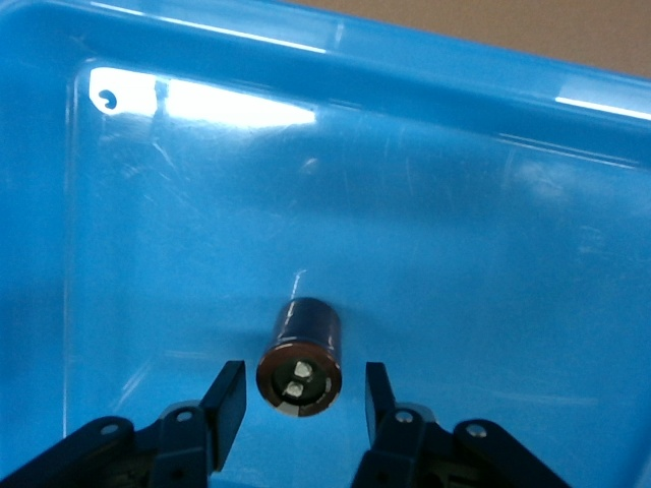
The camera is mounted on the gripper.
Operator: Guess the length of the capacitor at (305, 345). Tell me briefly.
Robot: Judging from the image, the capacitor at (305, 345) is about 4.8 cm long.
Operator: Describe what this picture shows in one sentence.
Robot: Two black gripper fingers reach toward a dark cylindrical component with two metal terminals, lying in a shiny blue plastic tray.
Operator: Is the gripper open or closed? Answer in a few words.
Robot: It is open.
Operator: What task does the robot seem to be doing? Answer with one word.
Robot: Grasping
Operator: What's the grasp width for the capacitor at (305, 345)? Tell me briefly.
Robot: The real width of the capacitor at (305, 345) is roughly 2.9 cm.
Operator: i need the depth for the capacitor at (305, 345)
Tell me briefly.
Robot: Seen from the camera, the capacitor at (305, 345) lies at a depth of 13.7 cm.
